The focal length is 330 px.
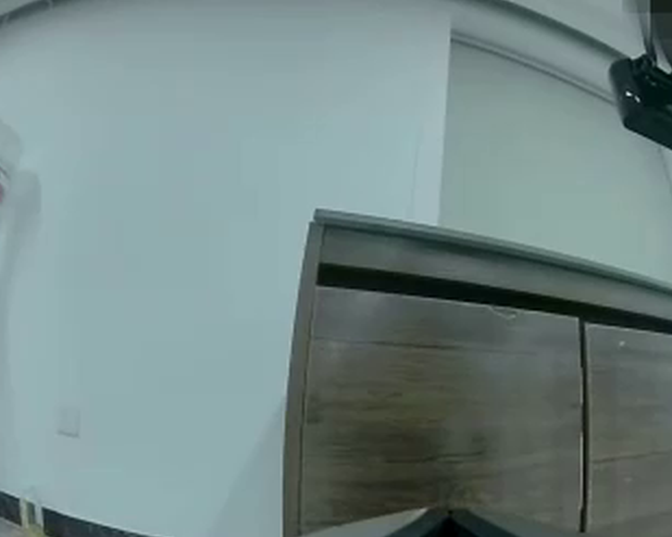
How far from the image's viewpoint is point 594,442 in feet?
0.98

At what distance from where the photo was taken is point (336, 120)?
1216 mm

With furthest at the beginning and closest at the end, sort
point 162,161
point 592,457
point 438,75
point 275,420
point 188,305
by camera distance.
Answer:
point 438,75 > point 162,161 > point 188,305 > point 275,420 > point 592,457

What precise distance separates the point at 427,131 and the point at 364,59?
17.98 inches

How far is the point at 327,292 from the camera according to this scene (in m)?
0.38

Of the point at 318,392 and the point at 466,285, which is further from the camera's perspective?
the point at 466,285

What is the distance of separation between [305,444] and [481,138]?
59.15 inches

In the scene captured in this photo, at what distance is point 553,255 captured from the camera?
1.282 feet

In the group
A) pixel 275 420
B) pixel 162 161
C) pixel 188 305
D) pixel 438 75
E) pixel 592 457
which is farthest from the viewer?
pixel 438 75

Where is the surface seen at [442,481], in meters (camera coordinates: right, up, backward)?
(0.108, -0.236, -0.299)

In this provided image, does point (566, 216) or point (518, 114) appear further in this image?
point (518, 114)

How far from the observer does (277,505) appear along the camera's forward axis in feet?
2.47

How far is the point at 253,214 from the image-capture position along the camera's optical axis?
42.14 inches

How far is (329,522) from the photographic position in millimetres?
287

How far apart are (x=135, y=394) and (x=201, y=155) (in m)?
0.77

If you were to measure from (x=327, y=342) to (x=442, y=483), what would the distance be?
0.682 feet

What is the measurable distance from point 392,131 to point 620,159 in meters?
1.35

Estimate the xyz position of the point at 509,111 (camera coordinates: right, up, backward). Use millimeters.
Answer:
(806, 833, -1481)

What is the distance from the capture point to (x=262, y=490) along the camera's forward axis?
2.531ft

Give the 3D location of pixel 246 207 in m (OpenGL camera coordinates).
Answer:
(-0.277, 0.191, -1.080)

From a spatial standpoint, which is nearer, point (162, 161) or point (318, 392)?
point (318, 392)

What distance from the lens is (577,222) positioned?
123.1 cm

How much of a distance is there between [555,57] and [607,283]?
6.427 ft
